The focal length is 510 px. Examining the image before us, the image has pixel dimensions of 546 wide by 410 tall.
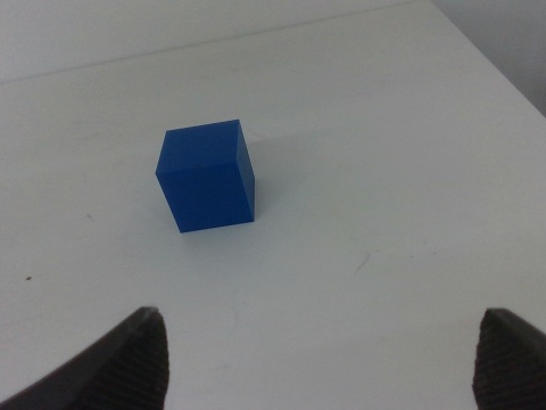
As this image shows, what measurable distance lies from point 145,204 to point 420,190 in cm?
19.8

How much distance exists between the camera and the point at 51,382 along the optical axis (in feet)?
0.271

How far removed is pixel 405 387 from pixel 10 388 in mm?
203

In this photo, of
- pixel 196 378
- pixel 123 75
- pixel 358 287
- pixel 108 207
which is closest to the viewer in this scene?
pixel 196 378

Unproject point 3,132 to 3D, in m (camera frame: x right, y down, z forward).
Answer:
(-0.267, -0.072, 0.522)

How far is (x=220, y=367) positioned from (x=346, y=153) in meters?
0.195

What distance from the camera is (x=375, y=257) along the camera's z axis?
300 mm

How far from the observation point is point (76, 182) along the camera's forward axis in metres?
0.422

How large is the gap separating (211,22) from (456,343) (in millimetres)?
479

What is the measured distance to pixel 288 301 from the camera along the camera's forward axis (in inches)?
11.32

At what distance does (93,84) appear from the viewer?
580 mm

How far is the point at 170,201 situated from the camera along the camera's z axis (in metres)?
0.329

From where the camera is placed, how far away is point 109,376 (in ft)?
0.282

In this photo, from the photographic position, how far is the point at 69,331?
299 mm

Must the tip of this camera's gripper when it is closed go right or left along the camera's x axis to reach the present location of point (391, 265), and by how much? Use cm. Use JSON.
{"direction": "right", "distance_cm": 5.7}

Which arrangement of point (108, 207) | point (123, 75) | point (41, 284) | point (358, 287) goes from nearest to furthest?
point (358, 287) < point (41, 284) < point (108, 207) < point (123, 75)

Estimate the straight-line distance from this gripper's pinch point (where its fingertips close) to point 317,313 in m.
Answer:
0.161

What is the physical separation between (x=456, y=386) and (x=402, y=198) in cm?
13.7

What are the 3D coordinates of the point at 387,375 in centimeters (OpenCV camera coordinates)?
(5.4, 8.0, 24.1)

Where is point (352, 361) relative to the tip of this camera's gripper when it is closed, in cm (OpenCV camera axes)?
(2.8, 4.4, 13.2)

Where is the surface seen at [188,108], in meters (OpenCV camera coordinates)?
(-0.080, -0.091, 0.492)

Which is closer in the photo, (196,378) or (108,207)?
(196,378)

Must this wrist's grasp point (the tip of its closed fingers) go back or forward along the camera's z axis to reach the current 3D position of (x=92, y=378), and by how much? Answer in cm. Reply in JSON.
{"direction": "back", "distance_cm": 3.5}

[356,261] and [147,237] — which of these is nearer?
[356,261]

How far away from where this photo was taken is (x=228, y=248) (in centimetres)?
33.0

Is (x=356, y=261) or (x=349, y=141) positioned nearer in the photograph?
(x=356, y=261)

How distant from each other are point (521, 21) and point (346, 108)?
0.326 meters
